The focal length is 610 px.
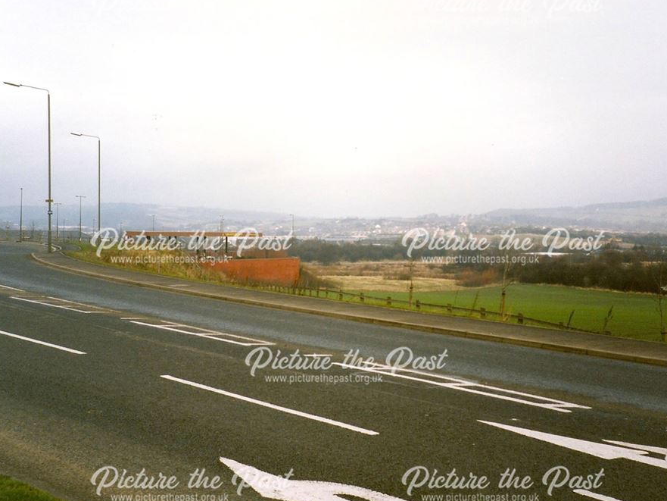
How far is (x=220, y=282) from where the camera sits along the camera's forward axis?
97.3 ft

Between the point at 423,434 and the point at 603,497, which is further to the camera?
the point at 423,434

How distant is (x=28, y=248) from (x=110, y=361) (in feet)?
136

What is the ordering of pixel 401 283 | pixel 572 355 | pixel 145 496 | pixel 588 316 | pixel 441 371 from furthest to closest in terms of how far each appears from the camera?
pixel 401 283, pixel 588 316, pixel 572 355, pixel 441 371, pixel 145 496

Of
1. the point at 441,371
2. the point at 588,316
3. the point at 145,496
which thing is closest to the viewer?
the point at 145,496

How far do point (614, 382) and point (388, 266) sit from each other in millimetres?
26320

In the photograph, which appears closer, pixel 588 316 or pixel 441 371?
pixel 441 371

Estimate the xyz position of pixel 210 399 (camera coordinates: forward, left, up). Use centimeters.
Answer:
(852, 169, -205)

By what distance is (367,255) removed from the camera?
126 ft

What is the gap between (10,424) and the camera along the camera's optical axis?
289 inches

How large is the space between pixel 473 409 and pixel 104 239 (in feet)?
114

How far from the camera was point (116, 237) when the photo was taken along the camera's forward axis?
35.1 metres

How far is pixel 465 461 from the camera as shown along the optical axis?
6.36m

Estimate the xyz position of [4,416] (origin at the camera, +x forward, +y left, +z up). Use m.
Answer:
(7.64, 4.04, -2.04)

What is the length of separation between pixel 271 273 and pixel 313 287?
8.31 m

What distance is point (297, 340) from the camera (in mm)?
13340

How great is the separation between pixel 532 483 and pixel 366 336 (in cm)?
876

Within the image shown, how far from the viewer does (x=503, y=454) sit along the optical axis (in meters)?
6.58

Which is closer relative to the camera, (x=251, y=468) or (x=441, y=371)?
(x=251, y=468)

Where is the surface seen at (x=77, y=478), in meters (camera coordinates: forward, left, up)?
(5.83, 2.40, -2.14)

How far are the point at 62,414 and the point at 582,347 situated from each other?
10629 mm

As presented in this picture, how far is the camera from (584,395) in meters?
9.41

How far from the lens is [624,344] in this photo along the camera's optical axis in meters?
14.1
